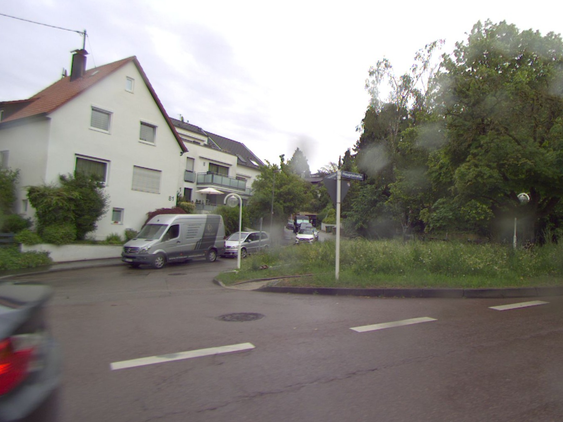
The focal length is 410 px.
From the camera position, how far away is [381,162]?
28.2 m

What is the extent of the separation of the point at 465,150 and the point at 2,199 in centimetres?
2315

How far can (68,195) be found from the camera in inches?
840

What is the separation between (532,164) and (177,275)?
40.2 feet

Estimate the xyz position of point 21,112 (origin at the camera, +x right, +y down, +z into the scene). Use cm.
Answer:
(-1394, -514, 2333)

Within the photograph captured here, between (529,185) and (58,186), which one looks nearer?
(529,185)

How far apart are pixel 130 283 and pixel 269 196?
25.6m

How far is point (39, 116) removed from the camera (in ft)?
74.9

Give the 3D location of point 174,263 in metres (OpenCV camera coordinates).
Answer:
(-5.23, 2.48, 20.61)

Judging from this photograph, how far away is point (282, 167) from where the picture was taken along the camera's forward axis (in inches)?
1666

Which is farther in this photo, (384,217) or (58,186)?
(384,217)

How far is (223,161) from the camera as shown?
142ft

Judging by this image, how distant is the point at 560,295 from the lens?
7847 mm

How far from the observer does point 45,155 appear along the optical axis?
22.1 m

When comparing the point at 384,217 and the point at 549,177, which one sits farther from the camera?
the point at 384,217

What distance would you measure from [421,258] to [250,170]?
143 ft

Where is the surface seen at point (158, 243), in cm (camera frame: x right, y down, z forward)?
(-598, 154, 2049)

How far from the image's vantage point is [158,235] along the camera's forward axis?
807 inches

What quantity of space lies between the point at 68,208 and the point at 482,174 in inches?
761

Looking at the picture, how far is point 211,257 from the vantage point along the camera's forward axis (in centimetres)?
2350

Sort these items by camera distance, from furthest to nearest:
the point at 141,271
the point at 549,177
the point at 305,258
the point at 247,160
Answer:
the point at 247,160
the point at 141,271
the point at 305,258
the point at 549,177

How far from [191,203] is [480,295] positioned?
2658 cm

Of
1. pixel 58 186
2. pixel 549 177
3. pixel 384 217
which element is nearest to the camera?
pixel 549 177
